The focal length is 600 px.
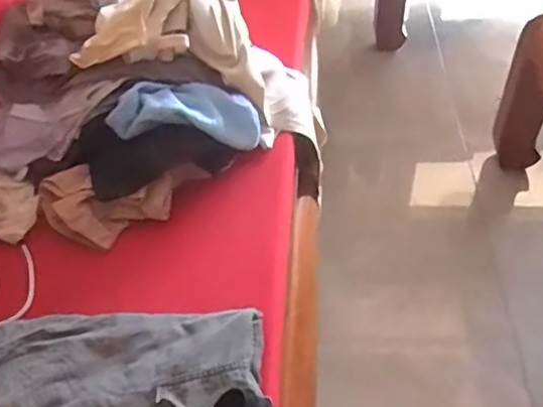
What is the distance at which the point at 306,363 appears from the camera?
80.8cm

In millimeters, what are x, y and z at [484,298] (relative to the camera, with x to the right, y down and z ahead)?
(436, 195, 1233)

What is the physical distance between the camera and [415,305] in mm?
1233

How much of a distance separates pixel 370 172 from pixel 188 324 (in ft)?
4.232

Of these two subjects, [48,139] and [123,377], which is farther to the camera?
[48,139]

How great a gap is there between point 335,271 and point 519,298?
0.366m

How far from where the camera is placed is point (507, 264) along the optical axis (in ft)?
4.168

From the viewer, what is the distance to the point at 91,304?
68.2 cm

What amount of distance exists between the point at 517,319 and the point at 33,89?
963 mm

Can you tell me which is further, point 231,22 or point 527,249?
point 527,249

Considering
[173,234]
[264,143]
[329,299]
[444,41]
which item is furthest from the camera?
[444,41]

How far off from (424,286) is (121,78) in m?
0.796

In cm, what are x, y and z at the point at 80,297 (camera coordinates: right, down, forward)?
(-22.2, 10.9, 68.7)

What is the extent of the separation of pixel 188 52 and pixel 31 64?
208mm

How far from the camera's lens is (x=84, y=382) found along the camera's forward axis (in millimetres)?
573

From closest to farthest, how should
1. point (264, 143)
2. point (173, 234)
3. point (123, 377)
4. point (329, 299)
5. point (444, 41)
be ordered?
point (123, 377), point (173, 234), point (264, 143), point (329, 299), point (444, 41)

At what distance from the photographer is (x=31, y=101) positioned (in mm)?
792

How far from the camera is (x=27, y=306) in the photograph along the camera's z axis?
0.684 meters

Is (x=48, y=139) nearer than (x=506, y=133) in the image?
Yes

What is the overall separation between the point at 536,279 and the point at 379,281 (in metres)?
0.311

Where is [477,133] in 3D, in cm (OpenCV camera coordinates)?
(56.0, -19.1, 163.9)

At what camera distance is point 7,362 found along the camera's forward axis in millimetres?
587

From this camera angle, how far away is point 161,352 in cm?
58.2
